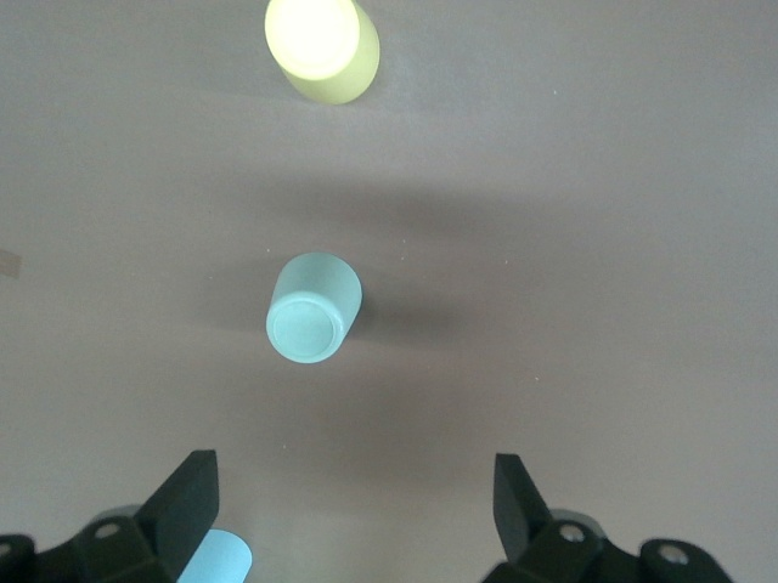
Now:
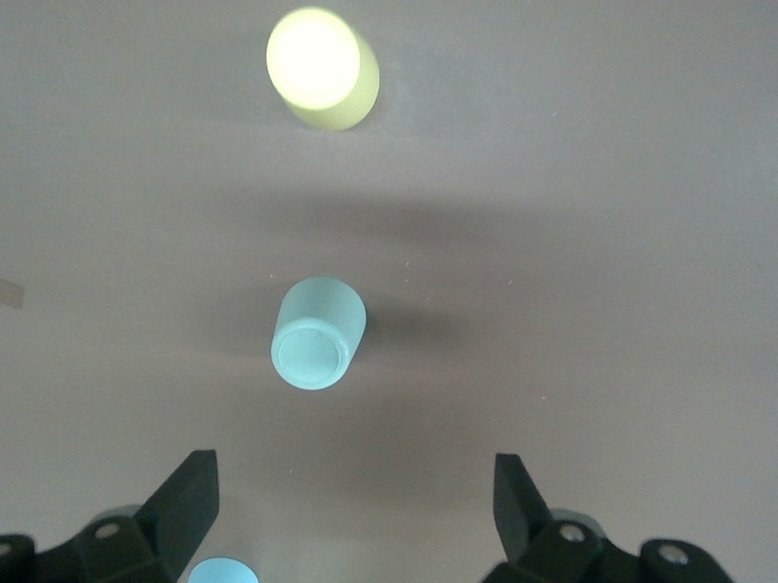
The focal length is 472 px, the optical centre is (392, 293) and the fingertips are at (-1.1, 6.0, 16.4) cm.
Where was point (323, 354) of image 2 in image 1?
[317, 327]
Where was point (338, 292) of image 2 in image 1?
[334, 267]
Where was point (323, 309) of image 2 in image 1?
[319, 283]
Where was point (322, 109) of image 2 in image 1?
[321, 80]
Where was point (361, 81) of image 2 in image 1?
[361, 52]
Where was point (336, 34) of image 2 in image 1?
[335, 2]
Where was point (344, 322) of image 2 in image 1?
[340, 297]
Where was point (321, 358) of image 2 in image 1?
[316, 332]
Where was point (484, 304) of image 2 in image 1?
[480, 284]
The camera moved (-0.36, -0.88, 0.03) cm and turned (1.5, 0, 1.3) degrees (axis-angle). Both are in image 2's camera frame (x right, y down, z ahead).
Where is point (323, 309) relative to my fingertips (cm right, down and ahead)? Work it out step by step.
In image 1: (319, 283)
Lens distortion: small
With the camera's turn undone = (319, 283) rotated by (-1.5, 0, -1.3) degrees = (319, 297)
Parallax in y = 297 - 309 = -12 px
Pixels from centre = 297 - 293 = 4 px
Depth = (focal length · move down - pixels from centre · move ahead) / parallax = (472 · (-0.88) - 4 · 0.03) / (-12) = (-415.36 - 0.12) / (-12) = -415.48 / (-12) = 34.6 cm
Right of the camera = (x - centre x) · depth / focal length = (323 - 392) · 34.6 / 472 = -5.1 cm
Down from the camera = (y - centre y) · depth / focal length = (309 - 293) · 34.6 / 472 = 1.2 cm
Offset = (right, down, depth) - fingertips = (-5.1, 1.2, 34.6) - (-1.1, 6.0, 16.4) = (-4.0, -4.8, 18.2) cm
Between the fingers? no
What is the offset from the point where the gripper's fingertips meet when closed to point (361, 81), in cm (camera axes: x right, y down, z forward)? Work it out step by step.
In image 1: (361, 52)
Lens distortion: small
With the camera's turn undone = (361, 52) rotated by (-1.5, 0, -1.3) degrees = (356, 68)
Parallax in y = 68 - 81 = -13 px
Pixels from centre = 68 - 293 = -225 px
Depth = (focal length · move down - pixels from centre · move ahead) / parallax = (472 · (-0.88) - (-225) · 0.03) / (-13) = (-415.36 - (-6.75)) / (-13) = -408.61 / (-13) = 31.4 cm
Right of the camera = (x - centre x) · depth / focal length = (361 - 392) · 31.4 / 472 = -2.1 cm
Down from the camera = (y - centre y) · depth / focal length = (81 - 293) · 31.4 / 472 = -14.1 cm
Offset = (right, down, depth) - fingertips = (-2.1, -14.1, 31.4) - (-1.1, 6.0, 16.4) = (-1.0, -20.1, 15.0) cm
Between the fingers? no
